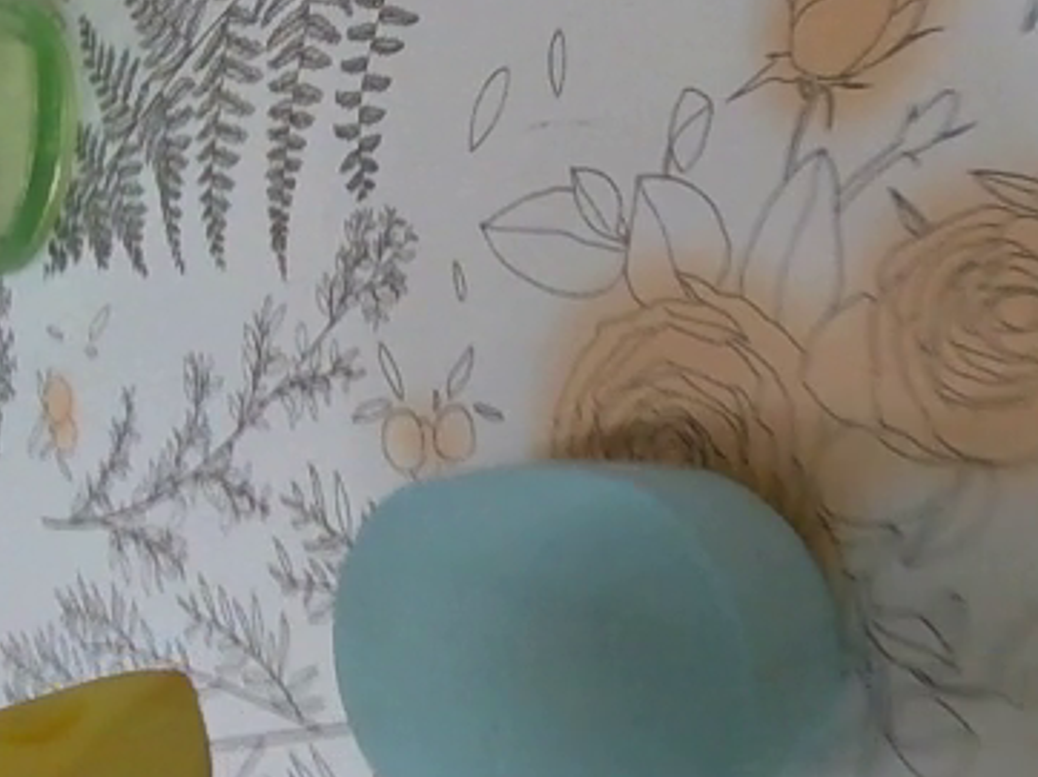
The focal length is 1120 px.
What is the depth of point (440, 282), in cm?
16.3
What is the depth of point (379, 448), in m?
0.169
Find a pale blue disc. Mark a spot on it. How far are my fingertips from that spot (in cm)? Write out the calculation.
Where the fingertips would meet: pixel (633, 723), depth ~ 9.3 cm
Pale blue disc: pixel (583, 660), depth ~ 11.1 cm
Forward = object depth - fingertip depth = 11.1 - 9.3 = 1.8 cm
Right of the fingertips ~ -0.5 cm
Down from the fingertips ~ 0.1 cm
Distance = sqrt(forward**2 + right**2 + down**2) = sqrt(1.8**2 + (-0.5)**2 + 0.1**2) = 1.9 cm
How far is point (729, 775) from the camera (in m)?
0.102
